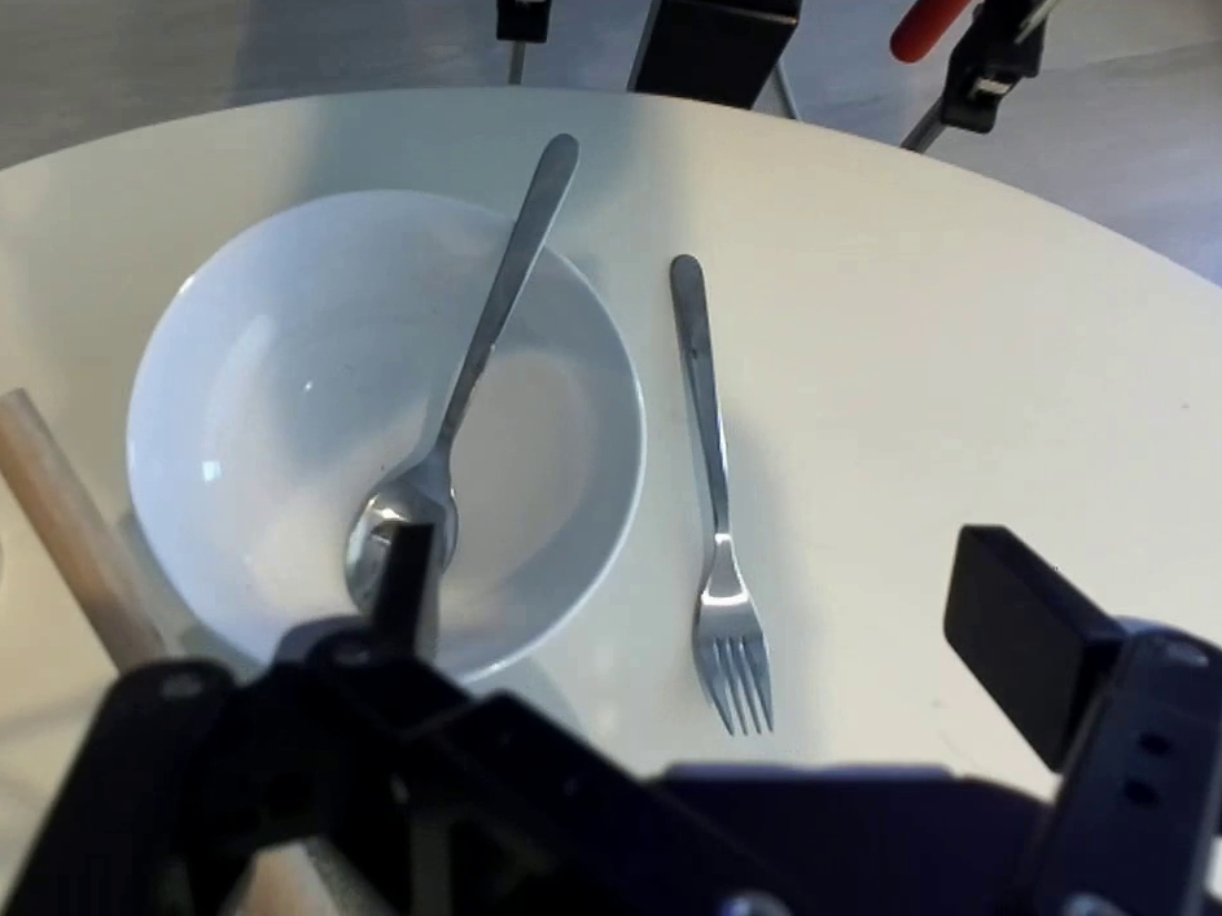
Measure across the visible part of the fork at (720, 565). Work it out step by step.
Real span ≈ 19.4 cm
Endpoints: (684, 255), (741, 735)
Apparent span = sqrt((741 - 684)^2 + (735 - 255)^2) = 483 px
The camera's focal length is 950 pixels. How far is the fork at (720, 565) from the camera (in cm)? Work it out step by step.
Depth = focal length * real span / apparent span = 950 * 19.4 / 483 = 38.2 cm
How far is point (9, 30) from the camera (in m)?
1.185
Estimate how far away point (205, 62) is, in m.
1.193
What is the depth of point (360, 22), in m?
1.213
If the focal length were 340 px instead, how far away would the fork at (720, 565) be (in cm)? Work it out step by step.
Depth = focal length * real span / apparent span = 340 * 19.4 / 483 = 13.7 cm
